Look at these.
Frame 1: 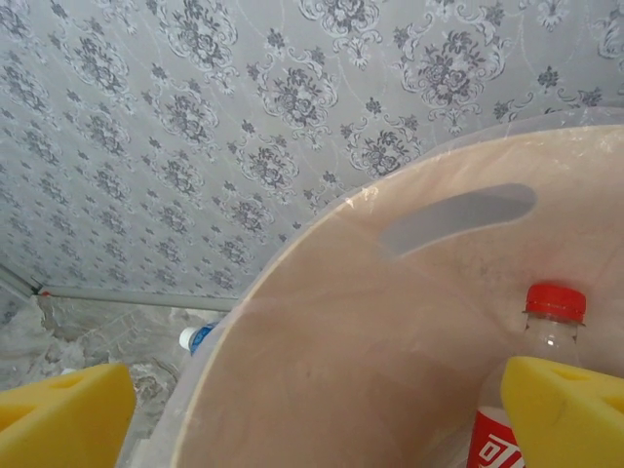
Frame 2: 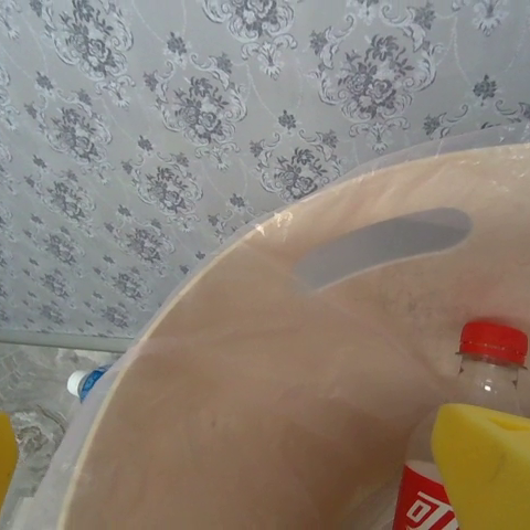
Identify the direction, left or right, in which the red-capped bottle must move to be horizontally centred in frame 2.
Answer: left
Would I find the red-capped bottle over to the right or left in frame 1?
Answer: right
